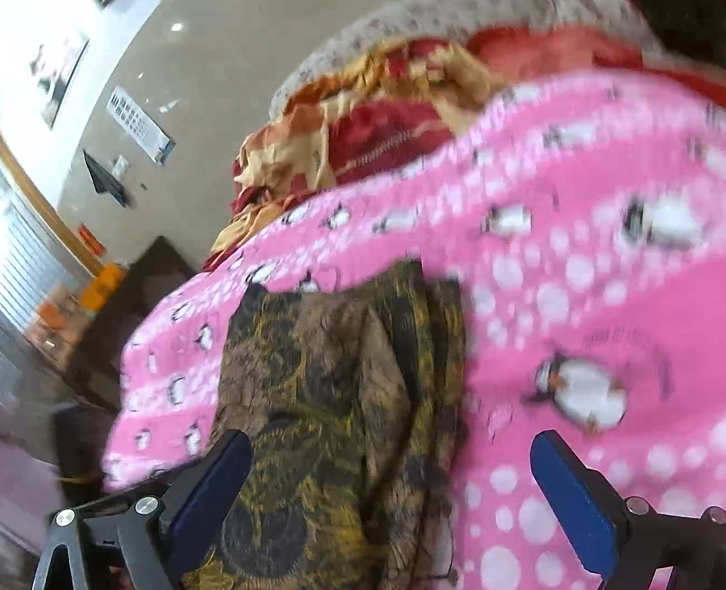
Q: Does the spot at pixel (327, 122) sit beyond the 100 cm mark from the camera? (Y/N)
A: N
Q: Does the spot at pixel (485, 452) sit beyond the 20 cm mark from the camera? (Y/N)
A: N
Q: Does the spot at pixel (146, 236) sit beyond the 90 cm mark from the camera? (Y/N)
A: Y
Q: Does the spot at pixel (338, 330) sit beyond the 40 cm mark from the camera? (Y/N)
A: N
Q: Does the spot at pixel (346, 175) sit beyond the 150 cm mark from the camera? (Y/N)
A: N
